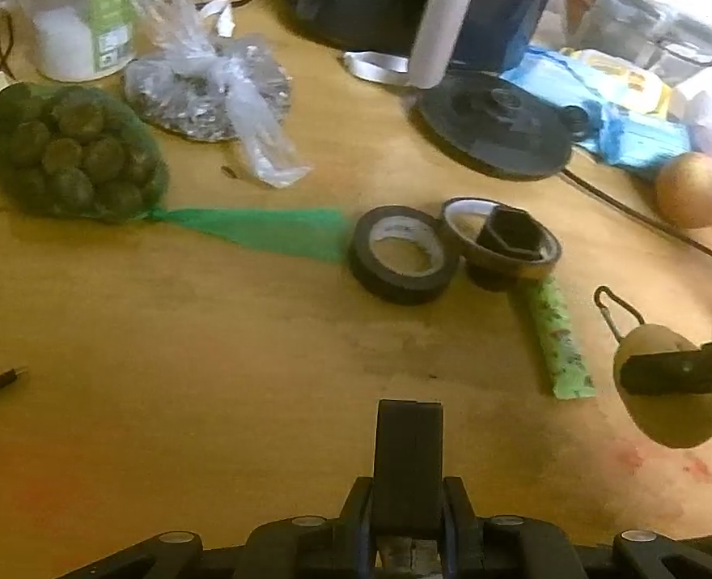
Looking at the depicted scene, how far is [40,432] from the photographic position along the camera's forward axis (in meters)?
0.247

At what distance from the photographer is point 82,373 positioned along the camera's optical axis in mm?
270

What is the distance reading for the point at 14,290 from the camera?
281mm

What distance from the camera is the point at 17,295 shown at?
27.9 cm

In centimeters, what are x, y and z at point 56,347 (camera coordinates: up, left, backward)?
(-2.4, 15.1, -27.3)

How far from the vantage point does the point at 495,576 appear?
87mm

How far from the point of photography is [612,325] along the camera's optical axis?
1.132 ft

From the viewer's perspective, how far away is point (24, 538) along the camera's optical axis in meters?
0.217

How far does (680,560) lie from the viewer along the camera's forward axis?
0.076m

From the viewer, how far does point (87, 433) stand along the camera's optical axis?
25.5cm

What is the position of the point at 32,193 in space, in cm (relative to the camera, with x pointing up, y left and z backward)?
(5.7, 17.8, -29.4)
